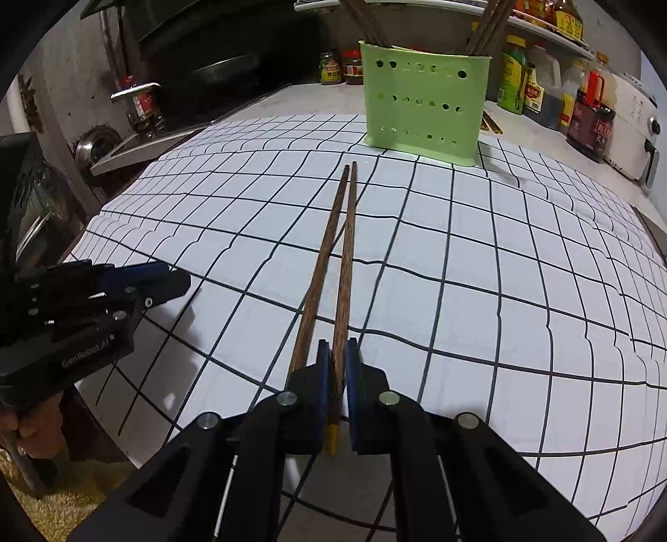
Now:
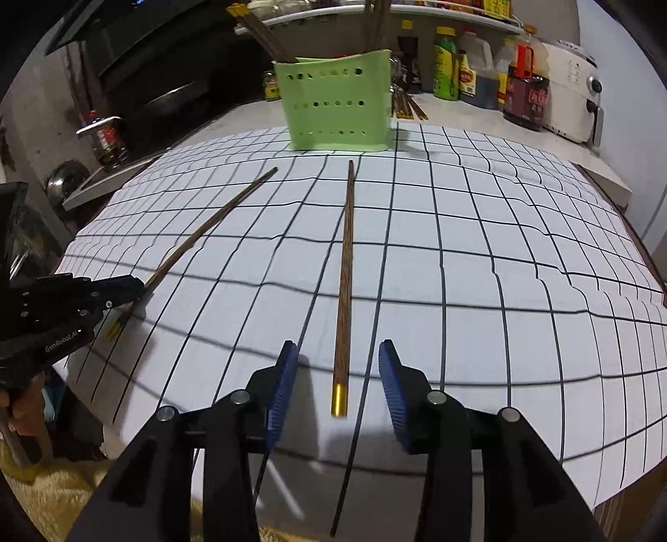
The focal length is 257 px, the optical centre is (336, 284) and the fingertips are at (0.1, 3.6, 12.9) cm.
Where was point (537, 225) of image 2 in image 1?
[614, 283]
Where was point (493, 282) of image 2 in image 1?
[587, 350]
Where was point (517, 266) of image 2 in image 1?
[602, 332]
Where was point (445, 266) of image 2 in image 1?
[551, 328]
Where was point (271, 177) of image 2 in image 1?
[350, 176]
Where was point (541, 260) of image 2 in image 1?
[618, 326]
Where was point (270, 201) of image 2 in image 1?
[355, 209]
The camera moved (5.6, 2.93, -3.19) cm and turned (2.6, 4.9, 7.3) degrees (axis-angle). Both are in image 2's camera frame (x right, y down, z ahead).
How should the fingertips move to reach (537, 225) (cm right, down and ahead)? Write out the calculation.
Match in image 1: (614, 283)
Lens distortion: noticeable, but triangulation still works here
With the camera's turn undone = (614, 283) rotated by (-2.6, -4.9, -7.3) degrees = (568, 263)
Parallax in y = 263 - 225 = 38 px
Pixels from centre = 263 - 284 = -21 px
Depth = (focal length * move down - pixels from centre * move ahead) / parallax = (257 * 2.93 - (-21) * (-3.19)) / 38 = (753.01 - 66.99) / 38 = 686.02 / 38 = 18.1 cm
Right of the camera ~ 18.7 cm
Down from the camera ~ -5.6 cm
Offset = (right, down, depth) - fingertips = (18.7, -5.6, 18.1) - (0.1, 3.6, 12.9) = (18.6, -9.2, 5.2) cm
Would the fingertips close on that exact spot? no
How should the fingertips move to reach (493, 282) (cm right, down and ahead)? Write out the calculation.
Match in image 1: (587, 350)
Lens distortion: too large to triangulate
Depth by eye ~ 14.9 cm
Right of the camera ~ 10.5 cm
Down from the camera ~ -0.2 cm
Offset = (right, down, depth) - fingertips = (10.5, -0.2, 14.9) - (0.1, 3.6, 12.9) = (10.4, -3.8, 2.0) cm
Would the fingertips close on that exact spot? no
